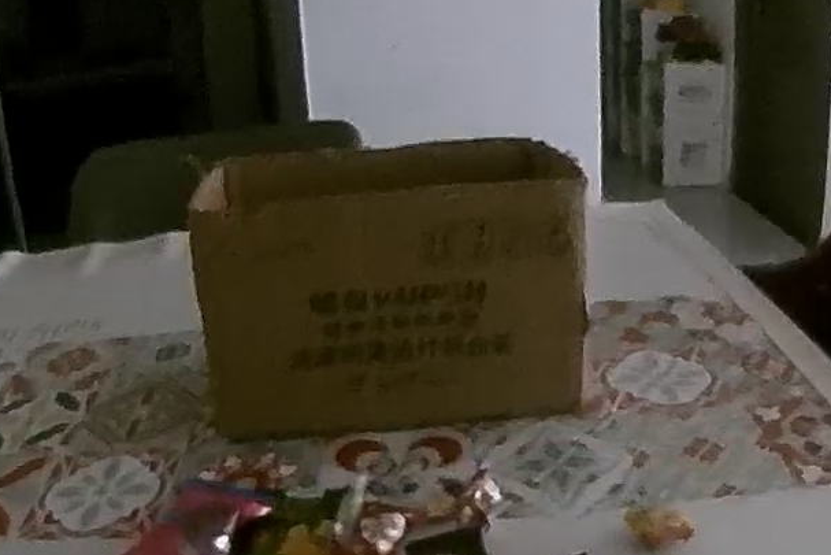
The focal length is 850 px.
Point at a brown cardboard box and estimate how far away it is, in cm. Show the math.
Position in the image: (415, 284)
Edge pixels: (199, 301), (583, 274)
Size in the image = √((583 − 199)² + (301 − 274)²) = 385 px
True size ≈ 22.6 cm
Distance from the camera = focal length × true size / size in the image = 850 × 22.6 / 385 = 49.9 cm
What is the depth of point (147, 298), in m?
0.782
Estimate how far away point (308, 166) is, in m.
0.589
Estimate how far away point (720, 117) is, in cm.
358.0
